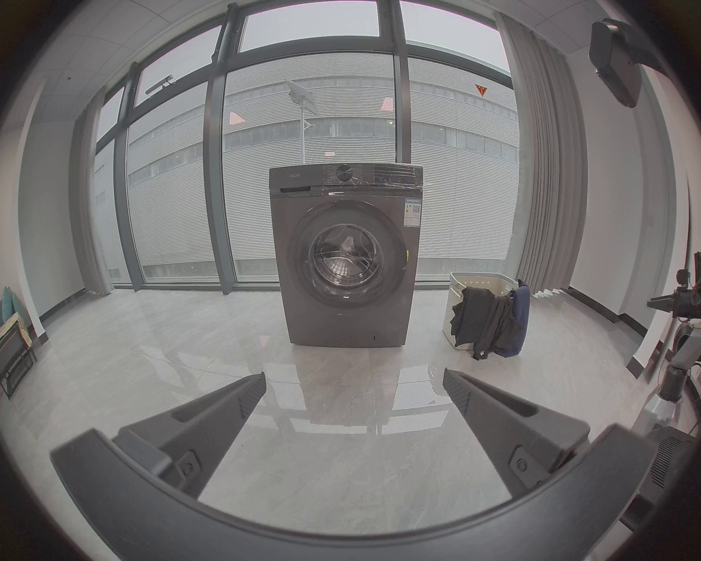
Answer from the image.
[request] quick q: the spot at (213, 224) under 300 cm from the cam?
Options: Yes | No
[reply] Yes
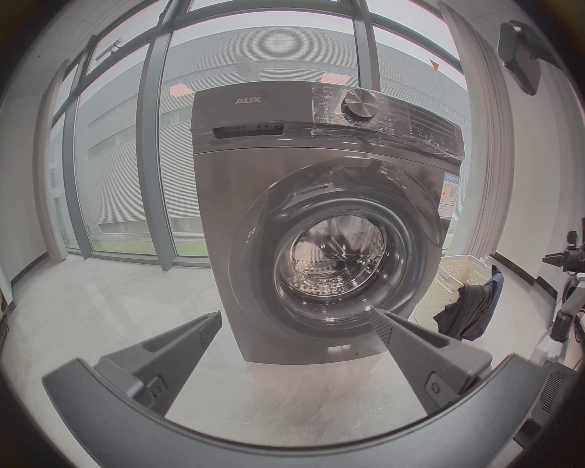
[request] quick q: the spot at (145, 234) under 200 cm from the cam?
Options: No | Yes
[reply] Yes
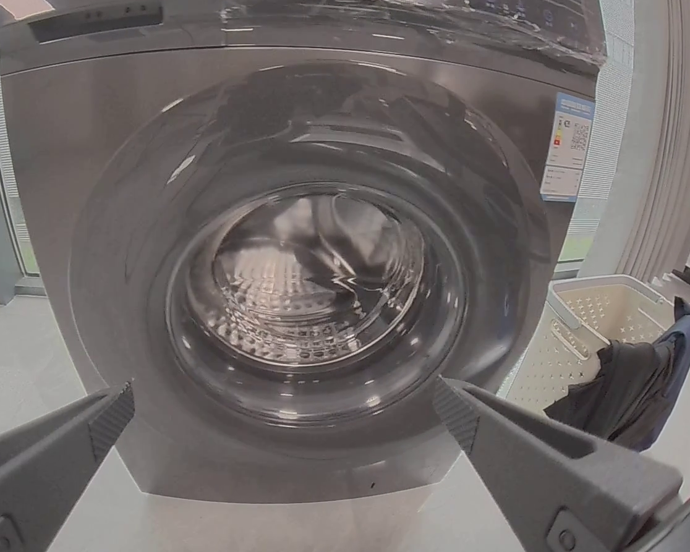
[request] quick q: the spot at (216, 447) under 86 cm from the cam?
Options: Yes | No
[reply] Yes
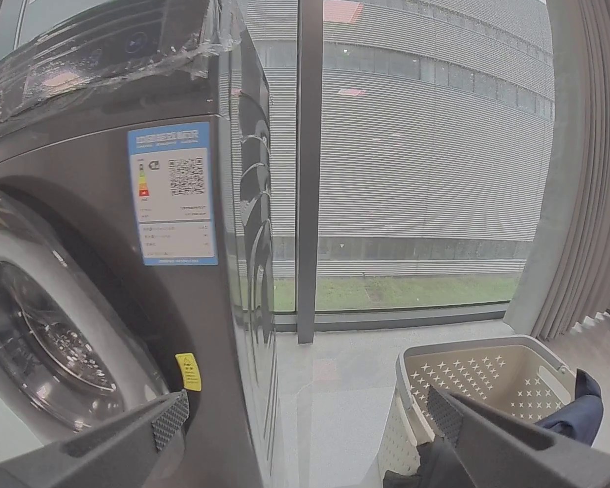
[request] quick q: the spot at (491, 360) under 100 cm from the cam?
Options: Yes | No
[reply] Yes
